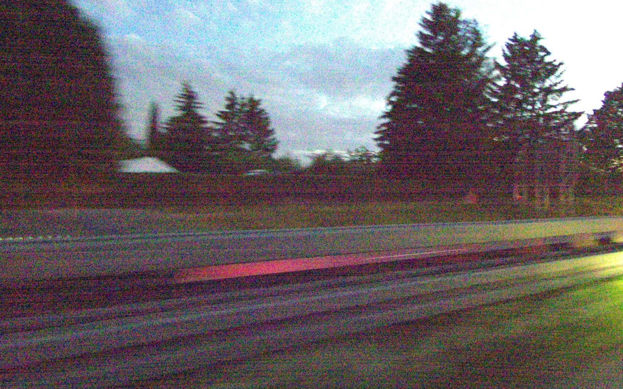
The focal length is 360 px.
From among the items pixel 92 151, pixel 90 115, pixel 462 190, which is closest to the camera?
pixel 90 115

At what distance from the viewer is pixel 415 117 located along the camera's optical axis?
3297 cm

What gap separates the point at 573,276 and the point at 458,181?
3049cm

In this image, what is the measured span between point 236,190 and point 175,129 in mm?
13880

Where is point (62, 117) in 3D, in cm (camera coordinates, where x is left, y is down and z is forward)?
(1062, -316, 1568)

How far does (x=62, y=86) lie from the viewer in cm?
1500

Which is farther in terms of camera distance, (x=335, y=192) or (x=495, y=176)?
(x=495, y=176)

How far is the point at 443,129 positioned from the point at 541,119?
1766 centimetres

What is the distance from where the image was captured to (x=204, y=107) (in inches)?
1332

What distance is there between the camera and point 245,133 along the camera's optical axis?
183 feet

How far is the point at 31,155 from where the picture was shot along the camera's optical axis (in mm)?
15990

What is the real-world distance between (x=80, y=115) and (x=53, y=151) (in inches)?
85.4

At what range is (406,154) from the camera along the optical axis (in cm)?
3075

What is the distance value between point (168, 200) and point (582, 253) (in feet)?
62.6

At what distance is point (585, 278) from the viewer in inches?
172

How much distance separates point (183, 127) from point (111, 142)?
51.3ft

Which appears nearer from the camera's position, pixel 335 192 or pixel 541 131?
pixel 335 192

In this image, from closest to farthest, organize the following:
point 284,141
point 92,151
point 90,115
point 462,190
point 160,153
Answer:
point 90,115
point 92,151
point 160,153
point 462,190
point 284,141

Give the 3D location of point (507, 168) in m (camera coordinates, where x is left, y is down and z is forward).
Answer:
(-21.35, -2.68, 38.48)

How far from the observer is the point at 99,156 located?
58.0 ft

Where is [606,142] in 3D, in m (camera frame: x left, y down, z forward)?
(-33.35, -5.64, 39.56)

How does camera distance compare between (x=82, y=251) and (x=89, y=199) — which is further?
(x=89, y=199)

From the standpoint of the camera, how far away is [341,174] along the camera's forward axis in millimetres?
29419
